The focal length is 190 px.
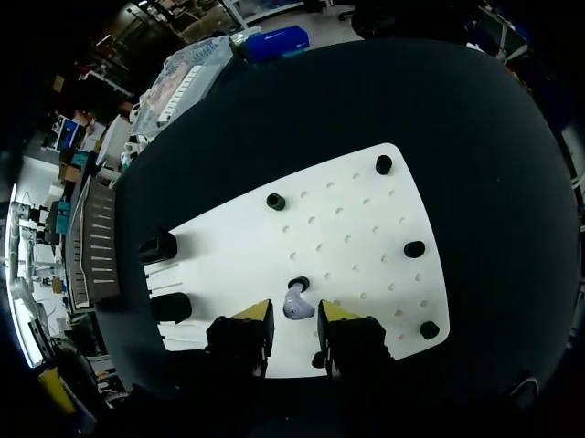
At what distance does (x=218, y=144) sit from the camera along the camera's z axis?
17.9 cm

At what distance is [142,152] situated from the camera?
243mm

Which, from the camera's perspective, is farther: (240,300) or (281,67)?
(281,67)

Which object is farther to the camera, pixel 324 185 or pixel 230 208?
pixel 230 208

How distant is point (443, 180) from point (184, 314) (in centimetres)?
24.5

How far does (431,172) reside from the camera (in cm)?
11.9

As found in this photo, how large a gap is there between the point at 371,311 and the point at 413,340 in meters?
0.043

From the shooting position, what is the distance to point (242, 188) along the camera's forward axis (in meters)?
0.163

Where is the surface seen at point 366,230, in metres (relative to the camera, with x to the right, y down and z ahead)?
(0.047, 0.001, 0.122)

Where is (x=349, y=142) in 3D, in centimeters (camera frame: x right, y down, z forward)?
(4.3, -7.0, 14.0)

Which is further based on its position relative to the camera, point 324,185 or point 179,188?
point 179,188

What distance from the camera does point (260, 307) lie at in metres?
0.089

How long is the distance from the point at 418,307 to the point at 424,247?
4.3 cm

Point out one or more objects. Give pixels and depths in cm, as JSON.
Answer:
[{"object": "white board", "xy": [352, 229], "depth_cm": 12.5}]

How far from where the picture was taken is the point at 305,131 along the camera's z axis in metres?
0.152

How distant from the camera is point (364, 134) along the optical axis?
13.7 centimetres

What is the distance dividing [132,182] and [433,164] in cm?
41.2

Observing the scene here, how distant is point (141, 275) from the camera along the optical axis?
203mm
